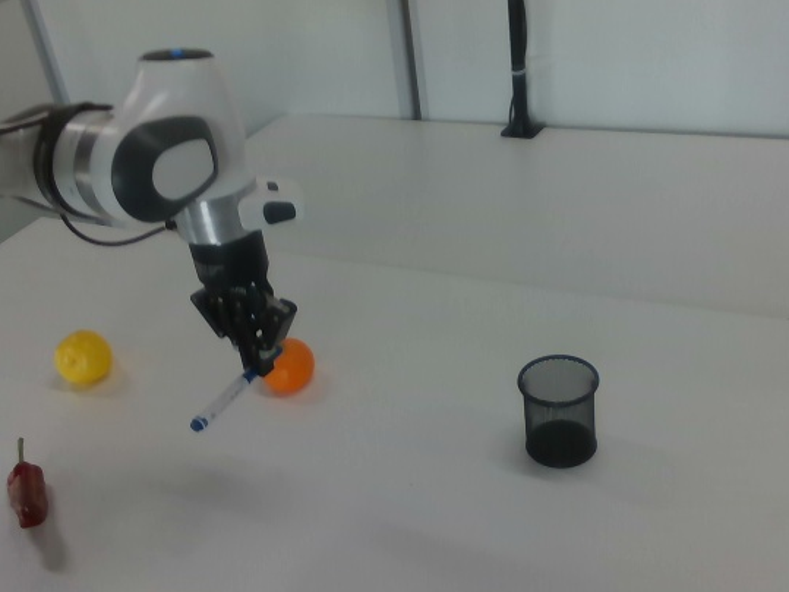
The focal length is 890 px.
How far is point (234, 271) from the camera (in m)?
0.892
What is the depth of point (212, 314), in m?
0.976
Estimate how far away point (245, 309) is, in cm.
92.8
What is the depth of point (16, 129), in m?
0.782
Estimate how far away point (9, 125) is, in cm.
79.1
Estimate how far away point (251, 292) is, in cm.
91.7
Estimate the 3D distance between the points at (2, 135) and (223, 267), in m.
0.233
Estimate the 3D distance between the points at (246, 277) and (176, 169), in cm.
16.4
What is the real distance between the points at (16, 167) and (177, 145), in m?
0.147
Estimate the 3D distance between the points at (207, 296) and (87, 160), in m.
0.253
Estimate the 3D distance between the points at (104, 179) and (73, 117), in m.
0.085
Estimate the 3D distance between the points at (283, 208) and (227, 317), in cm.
14.7
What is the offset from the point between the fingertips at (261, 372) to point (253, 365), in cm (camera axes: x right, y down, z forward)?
-0.8, -0.8, 0.0
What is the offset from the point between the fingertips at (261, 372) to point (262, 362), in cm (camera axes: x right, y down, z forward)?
0.5, -1.3, -2.3
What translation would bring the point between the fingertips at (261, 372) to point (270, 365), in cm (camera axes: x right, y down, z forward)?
1.3, -1.0, -2.2
